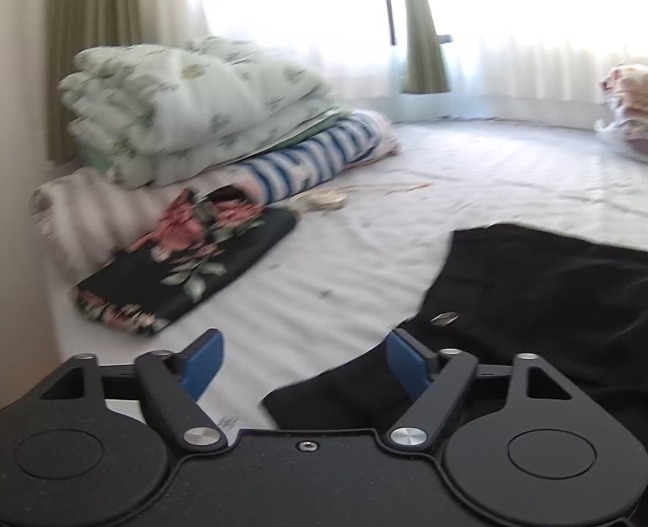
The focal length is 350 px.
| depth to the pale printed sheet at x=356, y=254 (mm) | 414 |
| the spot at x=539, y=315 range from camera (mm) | 245 |
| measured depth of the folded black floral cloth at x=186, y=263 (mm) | 399 |
